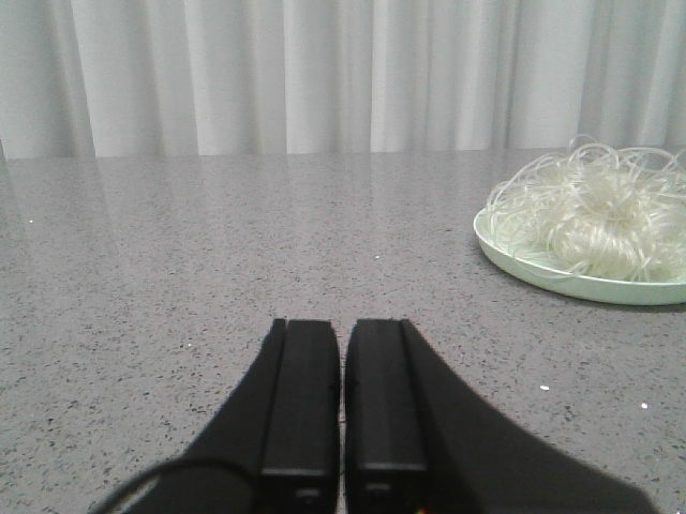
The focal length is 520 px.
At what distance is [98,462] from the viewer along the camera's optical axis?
222 millimetres

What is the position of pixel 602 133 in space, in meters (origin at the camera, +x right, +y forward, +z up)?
(0.391, 0.799, 0.151)

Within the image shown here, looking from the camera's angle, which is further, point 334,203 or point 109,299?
point 334,203

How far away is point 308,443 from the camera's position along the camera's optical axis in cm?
7.7

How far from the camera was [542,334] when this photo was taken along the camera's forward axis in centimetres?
30.5

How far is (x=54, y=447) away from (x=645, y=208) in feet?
1.214

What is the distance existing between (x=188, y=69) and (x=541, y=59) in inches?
19.88

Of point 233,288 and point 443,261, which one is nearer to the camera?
point 233,288

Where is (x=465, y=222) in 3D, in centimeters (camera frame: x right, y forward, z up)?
(11.3, 48.7, 1.0)

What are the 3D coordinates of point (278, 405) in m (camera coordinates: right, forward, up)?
(-0.011, 0.085, -0.028)

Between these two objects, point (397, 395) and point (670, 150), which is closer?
point (397, 395)

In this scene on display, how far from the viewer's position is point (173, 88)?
0.770m

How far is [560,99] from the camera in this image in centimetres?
76.8

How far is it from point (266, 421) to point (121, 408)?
8.08 inches

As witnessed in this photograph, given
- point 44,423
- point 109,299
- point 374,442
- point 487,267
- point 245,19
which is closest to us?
point 374,442

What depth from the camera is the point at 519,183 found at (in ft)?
1.471

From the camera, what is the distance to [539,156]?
0.723 metres

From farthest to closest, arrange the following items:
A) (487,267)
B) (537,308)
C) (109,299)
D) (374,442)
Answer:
(487,267) → (109,299) → (537,308) → (374,442)

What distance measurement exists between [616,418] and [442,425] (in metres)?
0.206

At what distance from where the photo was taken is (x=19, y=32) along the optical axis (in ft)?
2.415

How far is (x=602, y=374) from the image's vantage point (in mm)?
269

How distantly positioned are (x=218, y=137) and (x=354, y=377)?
0.735m

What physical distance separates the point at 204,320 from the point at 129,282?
0.292 feet
